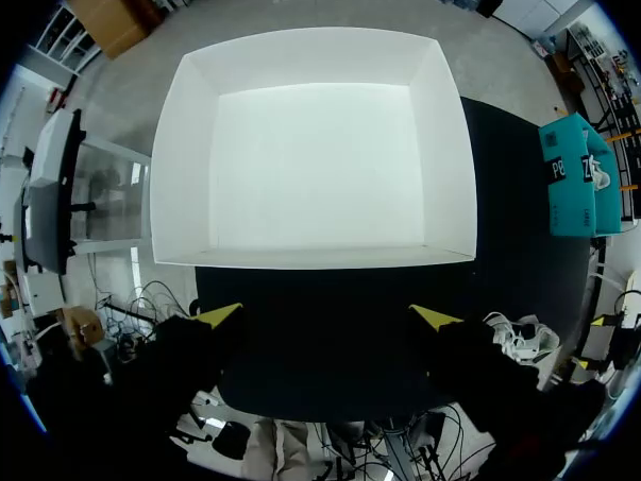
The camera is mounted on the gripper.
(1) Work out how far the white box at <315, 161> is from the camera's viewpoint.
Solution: 13.4 in
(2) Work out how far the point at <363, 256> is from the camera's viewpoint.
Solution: 10.8 in
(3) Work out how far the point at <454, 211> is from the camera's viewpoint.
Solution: 9.7 in
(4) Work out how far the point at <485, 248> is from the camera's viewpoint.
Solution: 13.6 in
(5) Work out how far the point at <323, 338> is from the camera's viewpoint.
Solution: 14.2 in
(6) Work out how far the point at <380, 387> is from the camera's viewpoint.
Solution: 14.4 in
